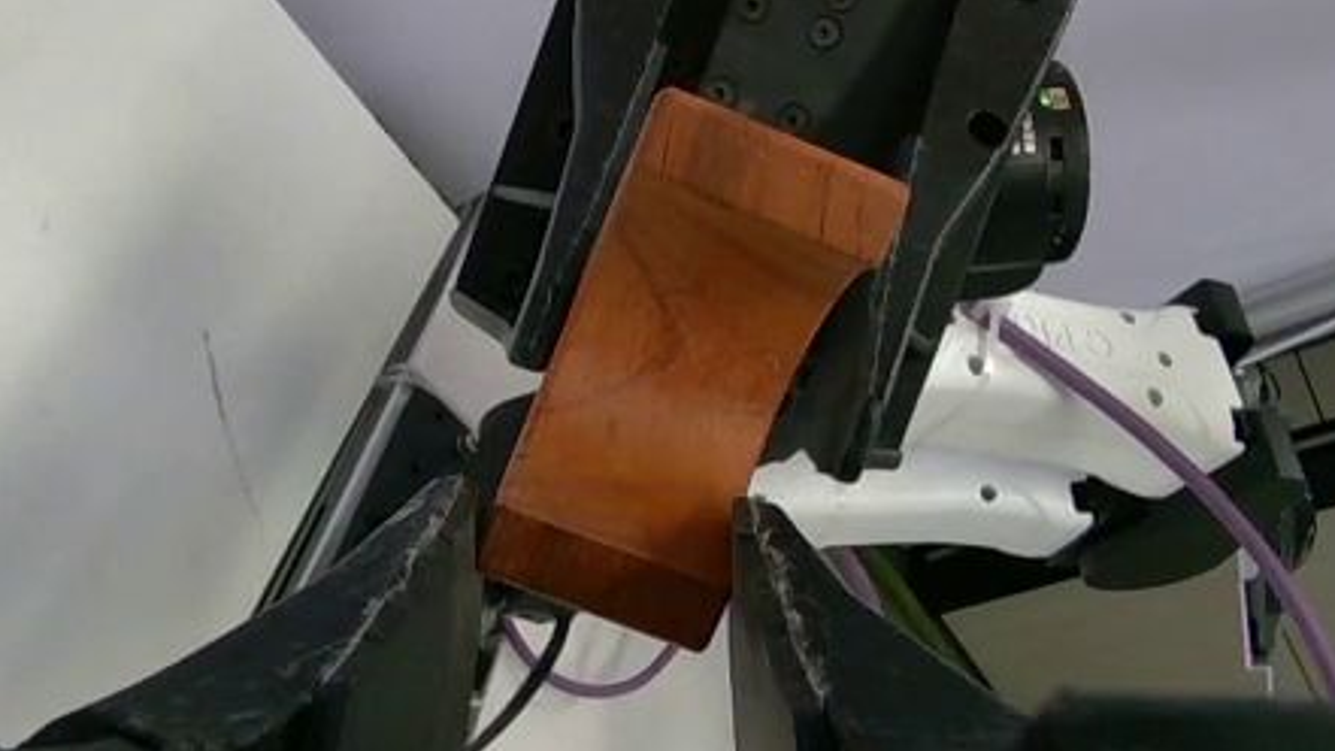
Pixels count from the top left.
1. Can you estimate how long the block at column 697, row 361 is?
6.1 cm
2. What width must the gripper clear to close on the block at column 697, row 361?
2.8 cm
